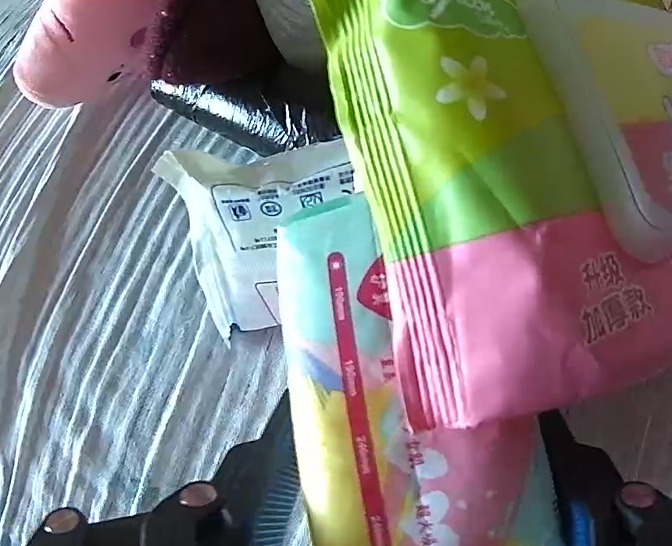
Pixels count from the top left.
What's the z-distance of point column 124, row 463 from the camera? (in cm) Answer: around 14.7cm
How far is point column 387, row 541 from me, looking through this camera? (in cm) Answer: around 7.5cm
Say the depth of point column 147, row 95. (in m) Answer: around 0.216m
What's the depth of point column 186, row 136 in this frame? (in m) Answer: around 0.200m
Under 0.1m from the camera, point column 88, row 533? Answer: yes
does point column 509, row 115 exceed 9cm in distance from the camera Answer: no
